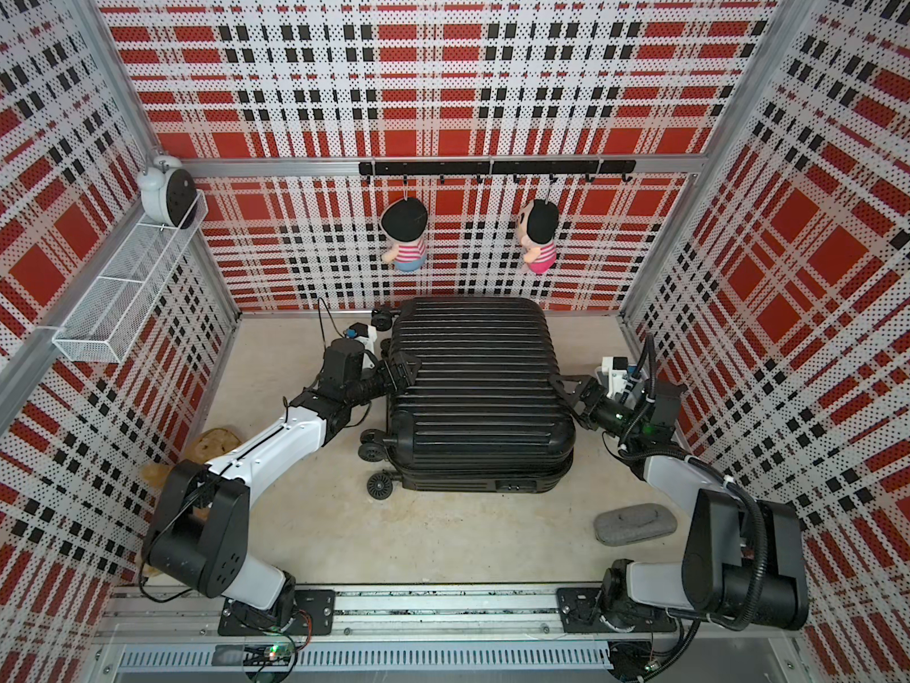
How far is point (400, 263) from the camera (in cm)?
100.9
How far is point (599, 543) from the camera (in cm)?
82.3
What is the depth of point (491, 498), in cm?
88.8
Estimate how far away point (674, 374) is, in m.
1.074
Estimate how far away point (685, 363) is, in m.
1.028
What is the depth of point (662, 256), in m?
1.081
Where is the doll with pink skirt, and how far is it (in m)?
(538, 219), 0.975 m
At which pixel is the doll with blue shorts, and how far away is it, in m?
(404, 220), 0.941 m
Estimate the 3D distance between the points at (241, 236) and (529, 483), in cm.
91.1
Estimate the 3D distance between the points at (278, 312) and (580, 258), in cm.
90.0
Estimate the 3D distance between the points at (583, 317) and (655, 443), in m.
0.650
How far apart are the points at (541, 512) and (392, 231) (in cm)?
69.7
